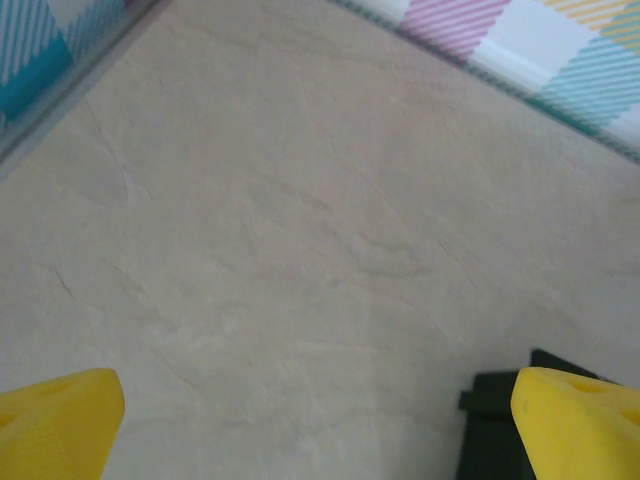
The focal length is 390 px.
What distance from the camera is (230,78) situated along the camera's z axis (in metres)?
0.359

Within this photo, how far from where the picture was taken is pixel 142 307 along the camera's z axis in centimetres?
27.5

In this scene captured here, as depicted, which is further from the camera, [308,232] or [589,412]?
[308,232]

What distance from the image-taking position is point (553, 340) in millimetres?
332

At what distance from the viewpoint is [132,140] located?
318 mm

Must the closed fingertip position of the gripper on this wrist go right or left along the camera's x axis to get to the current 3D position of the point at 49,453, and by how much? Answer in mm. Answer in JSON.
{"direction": "left", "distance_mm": 48}

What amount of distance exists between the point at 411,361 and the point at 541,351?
0.300ft

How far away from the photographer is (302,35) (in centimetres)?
39.5

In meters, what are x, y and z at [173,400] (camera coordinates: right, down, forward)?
(-0.093, 0.106, 0.259)

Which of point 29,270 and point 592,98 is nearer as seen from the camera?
point 29,270

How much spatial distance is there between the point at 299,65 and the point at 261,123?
81 millimetres

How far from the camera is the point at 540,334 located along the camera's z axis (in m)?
0.331

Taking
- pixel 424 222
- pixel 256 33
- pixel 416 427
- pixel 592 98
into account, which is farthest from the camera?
pixel 592 98

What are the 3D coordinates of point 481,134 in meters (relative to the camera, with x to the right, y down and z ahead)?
(0.170, -0.109, 0.398)

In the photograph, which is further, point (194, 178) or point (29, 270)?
point (194, 178)

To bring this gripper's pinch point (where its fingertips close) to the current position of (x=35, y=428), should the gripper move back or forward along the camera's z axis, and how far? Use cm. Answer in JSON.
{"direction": "back", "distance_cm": 2.7}

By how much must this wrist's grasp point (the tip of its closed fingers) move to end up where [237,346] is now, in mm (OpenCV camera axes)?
(-55, 40, 186)

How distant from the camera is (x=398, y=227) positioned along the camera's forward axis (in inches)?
13.36

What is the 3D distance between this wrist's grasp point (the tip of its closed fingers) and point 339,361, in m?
0.205

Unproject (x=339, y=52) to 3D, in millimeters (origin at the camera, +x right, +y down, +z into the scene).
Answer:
(26, -192, 397)

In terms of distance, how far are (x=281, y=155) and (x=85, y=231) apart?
164 mm

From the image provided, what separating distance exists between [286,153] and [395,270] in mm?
137

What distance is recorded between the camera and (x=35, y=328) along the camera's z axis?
0.843 feet

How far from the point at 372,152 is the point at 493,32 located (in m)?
0.194

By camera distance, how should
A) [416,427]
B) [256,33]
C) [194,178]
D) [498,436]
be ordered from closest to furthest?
[498,436], [416,427], [194,178], [256,33]

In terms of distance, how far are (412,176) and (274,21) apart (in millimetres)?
211

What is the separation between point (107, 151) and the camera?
0.311 metres
